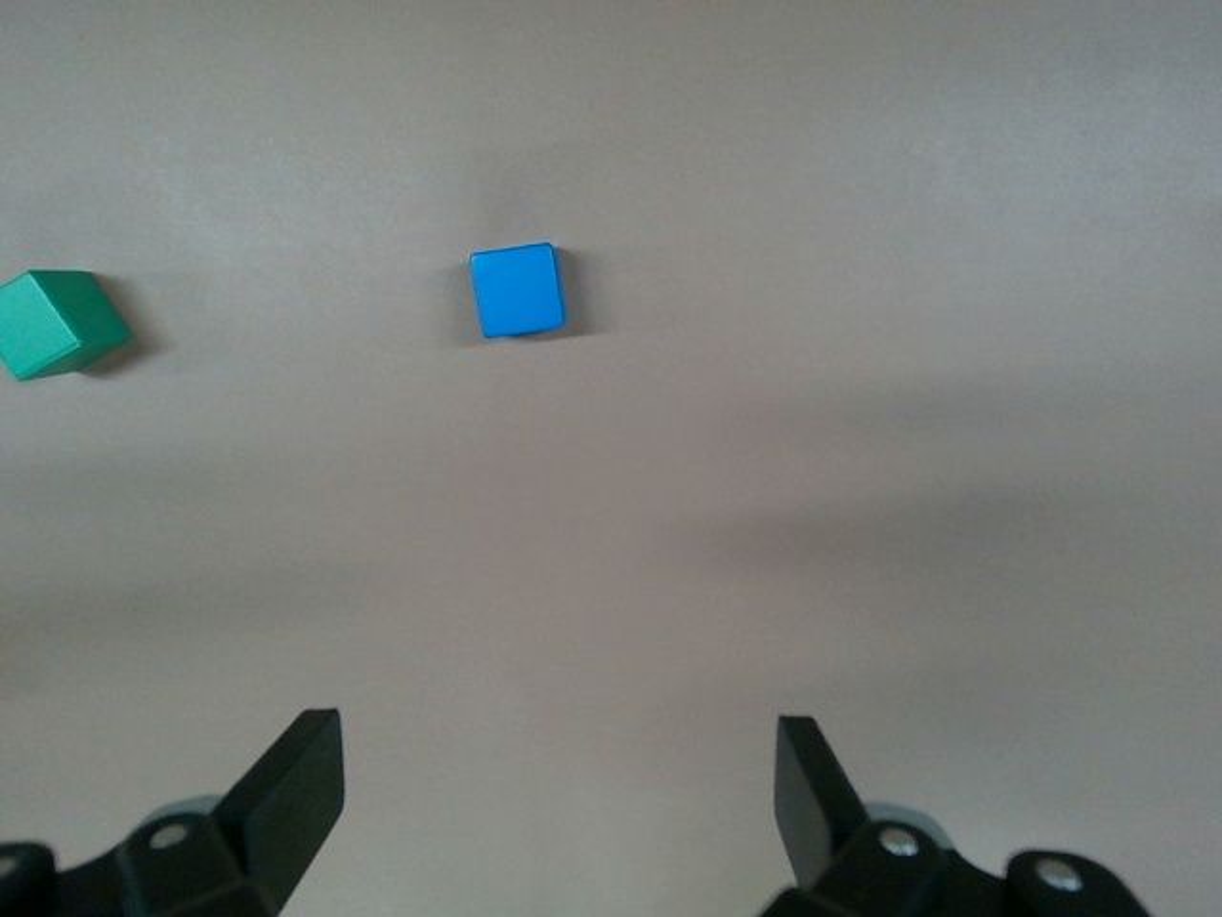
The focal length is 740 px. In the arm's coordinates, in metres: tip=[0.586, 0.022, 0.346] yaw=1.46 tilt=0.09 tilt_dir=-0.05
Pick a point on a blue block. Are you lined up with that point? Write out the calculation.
Blue block: pixel (520, 297)
Spot straight below the gripper: (591, 443)
Gap right in the picture ≈ -0.039 m
Gap up in the picture ≈ 0.097 m
Picture right, in the arm's axes = (cos(yaw), sin(yaw)) = (cos(1.46), sin(1.46)) = (0.111, 0.994)
Picture up, in the arm's axes = (-sin(yaw), cos(yaw)) = (-0.994, 0.111)
Move = gap right × picture right + gap up × picture up = -0.039 × (0.111, 0.994) + 0.097 × (-0.994, 0.111) = (-0.101, -0.028) m
New position = tip + move = (0.586, 0.022) + (-0.101, -0.028) = (0.485, -0.006) m
Length of the move = √((-0.101)² + (-0.028)²) = 0.105 m
Lined up (within 0.02 m)? 0.105 ≥ 0.02, so no
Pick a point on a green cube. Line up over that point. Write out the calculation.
Green cube: pixel (62, 323)
Spot straight below the gripper: (591, 443)
Gap right in the picture ≈ -0.305 m
Gap up in the picture ≈ 0.086 m
Picture right, in the arm's axes = (cos(yaw), sin(yaw)) = (cos(1.46), sin(1.46)) = (0.111, 0.994)
Picture up, in the arm's axes = (-sin(yaw), cos(yaw)) = (-0.994, 0.111)
Move = gap right × picture right + gap up × picture up = -0.305 × (0.111, 0.994) + 0.086 × (-0.994, 0.111) = (-0.119, -0.294) m
New position = tip + move = (0.586, 0.022) + (-0.119, -0.294) = (0.467, -0.272) m
Length of the move = √((-0.119)² + (-0.294)²) = 0.317 m
Lined up before moving (within 0.02 m)? 0.317 ≥ 0.02, so no
